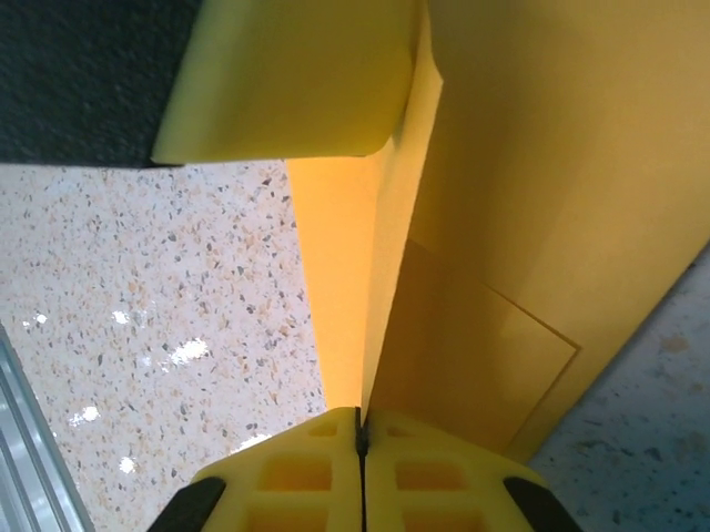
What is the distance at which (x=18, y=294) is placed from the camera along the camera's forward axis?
0.762 ft

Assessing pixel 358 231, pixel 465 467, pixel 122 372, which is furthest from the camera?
pixel 122 372

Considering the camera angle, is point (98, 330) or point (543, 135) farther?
point (98, 330)

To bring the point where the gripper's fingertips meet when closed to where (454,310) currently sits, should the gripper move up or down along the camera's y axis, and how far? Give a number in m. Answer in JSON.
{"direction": "up", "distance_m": 0.026}

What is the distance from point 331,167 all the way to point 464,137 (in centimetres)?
3.6

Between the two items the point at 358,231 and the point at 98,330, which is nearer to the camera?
the point at 358,231

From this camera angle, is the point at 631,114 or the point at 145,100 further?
the point at 631,114

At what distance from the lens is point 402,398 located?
0.100m

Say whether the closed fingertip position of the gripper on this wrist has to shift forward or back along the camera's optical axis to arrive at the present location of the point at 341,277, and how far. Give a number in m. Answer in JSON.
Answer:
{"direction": "forward", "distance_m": 0.019}

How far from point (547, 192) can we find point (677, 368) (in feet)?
0.124

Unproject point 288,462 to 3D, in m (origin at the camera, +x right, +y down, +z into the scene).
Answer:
(-0.011, 0.031, 0.070)

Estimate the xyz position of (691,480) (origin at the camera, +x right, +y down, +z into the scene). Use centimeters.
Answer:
(5.7, 3.5, 7.3)

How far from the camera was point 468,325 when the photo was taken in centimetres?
9.1

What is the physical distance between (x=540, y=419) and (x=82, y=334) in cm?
19.2

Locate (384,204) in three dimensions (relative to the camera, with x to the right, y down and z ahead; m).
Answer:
(0.006, -0.014, 0.094)

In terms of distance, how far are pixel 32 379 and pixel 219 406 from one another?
0.490ft

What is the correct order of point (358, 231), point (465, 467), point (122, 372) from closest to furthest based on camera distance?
1. point (465, 467)
2. point (358, 231)
3. point (122, 372)

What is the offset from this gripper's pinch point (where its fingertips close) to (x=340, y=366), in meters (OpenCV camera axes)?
(-0.006, -0.010, 0.019)

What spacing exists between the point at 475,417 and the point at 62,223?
0.665ft

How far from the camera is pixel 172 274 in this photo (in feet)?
0.502

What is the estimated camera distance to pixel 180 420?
0.153m

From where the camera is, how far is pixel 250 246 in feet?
0.429

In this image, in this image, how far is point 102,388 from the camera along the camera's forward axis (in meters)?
0.183

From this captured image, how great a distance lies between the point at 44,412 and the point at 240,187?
0.176 metres

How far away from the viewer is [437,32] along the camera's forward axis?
0.303 ft

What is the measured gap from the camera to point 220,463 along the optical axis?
6.7cm

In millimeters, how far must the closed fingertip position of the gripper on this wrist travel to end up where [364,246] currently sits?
43
